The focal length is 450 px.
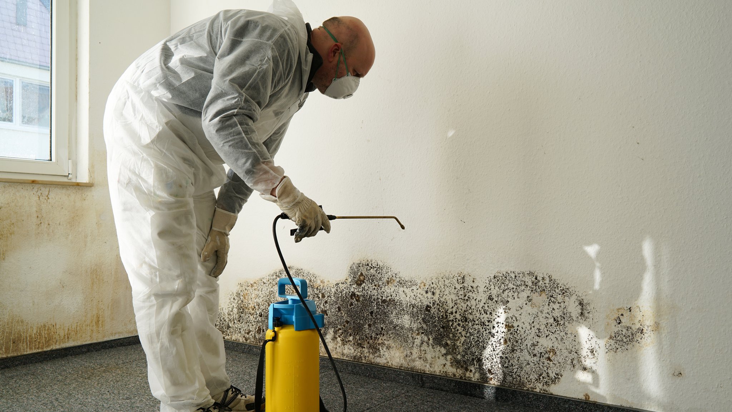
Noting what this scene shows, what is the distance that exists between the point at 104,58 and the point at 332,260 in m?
1.66

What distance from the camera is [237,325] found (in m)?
2.37

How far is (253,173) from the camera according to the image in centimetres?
116

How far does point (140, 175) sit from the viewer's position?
3.99ft

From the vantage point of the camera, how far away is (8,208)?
81.4 inches

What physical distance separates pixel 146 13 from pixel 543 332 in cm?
266

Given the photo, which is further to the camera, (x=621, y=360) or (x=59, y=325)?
(x=59, y=325)

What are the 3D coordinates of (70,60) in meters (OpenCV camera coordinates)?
(-1.56, -0.76, 2.37)

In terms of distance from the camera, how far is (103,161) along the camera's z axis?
241cm

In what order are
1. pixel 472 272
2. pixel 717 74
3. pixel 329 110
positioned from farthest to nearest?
1. pixel 329 110
2. pixel 472 272
3. pixel 717 74

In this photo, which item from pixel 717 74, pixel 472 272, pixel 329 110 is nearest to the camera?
pixel 717 74

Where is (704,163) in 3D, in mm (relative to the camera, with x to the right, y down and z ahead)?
(1025, -129, 1361)

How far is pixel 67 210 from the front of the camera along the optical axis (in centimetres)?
227

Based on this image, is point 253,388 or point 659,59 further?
point 253,388

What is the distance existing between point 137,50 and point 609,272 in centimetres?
261

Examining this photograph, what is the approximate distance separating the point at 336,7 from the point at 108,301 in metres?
1.91

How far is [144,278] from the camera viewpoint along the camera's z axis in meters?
1.21

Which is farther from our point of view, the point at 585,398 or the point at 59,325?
the point at 59,325

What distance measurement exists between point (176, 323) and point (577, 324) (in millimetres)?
1272

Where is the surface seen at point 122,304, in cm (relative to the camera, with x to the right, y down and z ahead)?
(-132, 53, 244)

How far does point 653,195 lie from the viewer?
1425mm

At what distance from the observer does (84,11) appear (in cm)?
237

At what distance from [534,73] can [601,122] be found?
29 cm
